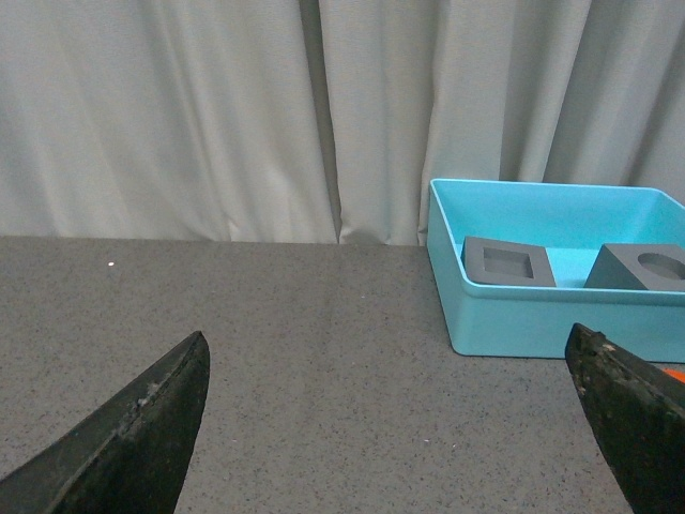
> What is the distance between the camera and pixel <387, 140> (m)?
0.559
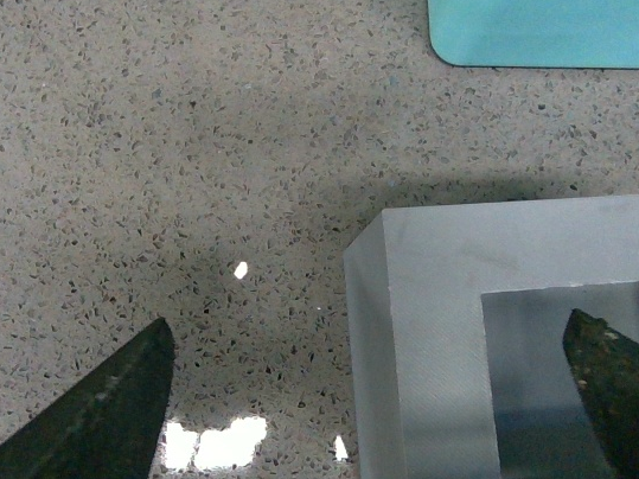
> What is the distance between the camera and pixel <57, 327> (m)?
0.169
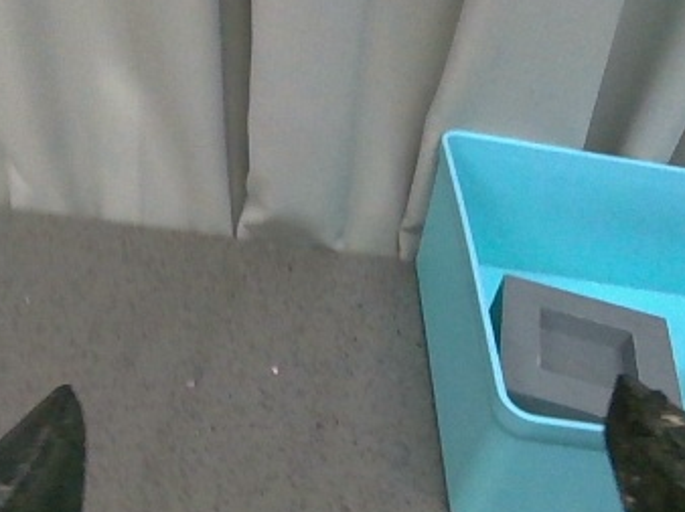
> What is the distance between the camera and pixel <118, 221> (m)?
0.568
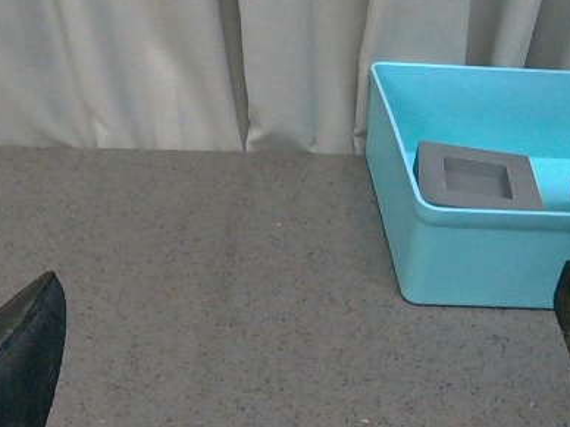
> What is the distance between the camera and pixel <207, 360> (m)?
0.417
